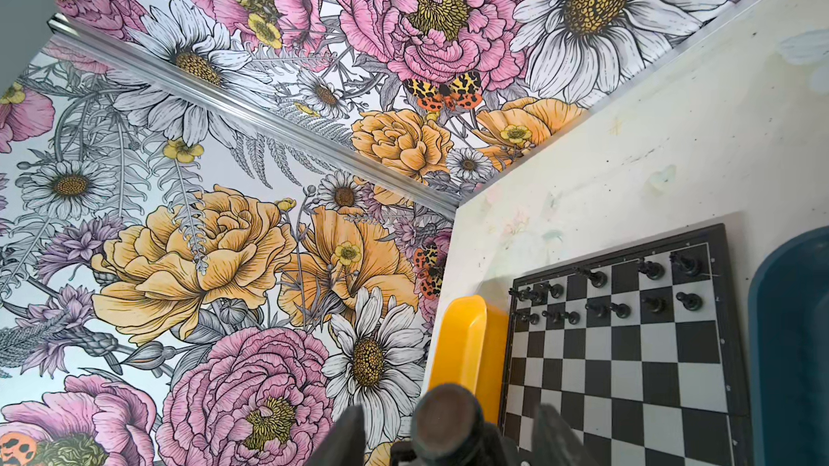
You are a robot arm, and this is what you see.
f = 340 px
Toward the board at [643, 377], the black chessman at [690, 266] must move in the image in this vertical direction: down.
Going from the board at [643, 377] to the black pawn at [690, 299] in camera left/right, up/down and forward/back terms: 31 millimetres to the right, 78 millimetres up and 22 millimetres back.
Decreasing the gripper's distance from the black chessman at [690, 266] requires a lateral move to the right.
